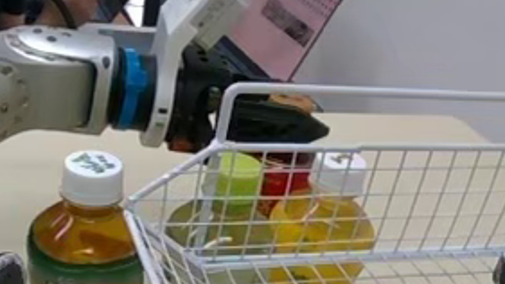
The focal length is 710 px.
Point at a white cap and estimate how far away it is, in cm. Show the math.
Location: (94, 175)
Edges: (62, 178), (123, 178)
Size in the image = 123 − 62 = 61 px
Physical size ≈ 3.0 cm
Depth = focal length × physical size ÷ size in the image = 710 × 3.0 ÷ 61 = 34.9 cm
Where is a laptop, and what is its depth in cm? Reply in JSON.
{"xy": [293, 4], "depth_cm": 126.5}
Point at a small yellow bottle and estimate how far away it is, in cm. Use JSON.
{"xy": [322, 220], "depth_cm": 38.1}
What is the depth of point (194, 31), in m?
0.40
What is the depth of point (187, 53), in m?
0.40
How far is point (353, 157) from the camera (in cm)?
38.9
